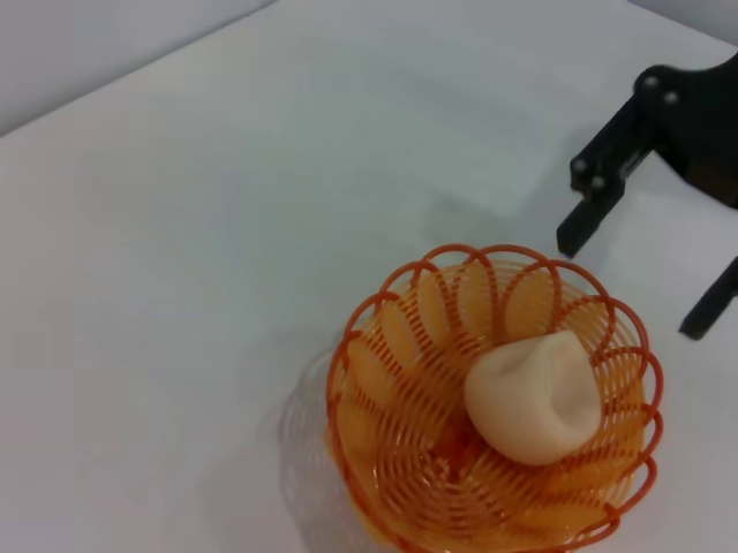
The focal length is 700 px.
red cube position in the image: not in frame
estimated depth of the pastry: 306 millimeters
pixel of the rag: not in the image
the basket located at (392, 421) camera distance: 321 millimeters
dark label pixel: no dark label in view
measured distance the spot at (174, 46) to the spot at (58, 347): 281 millimeters
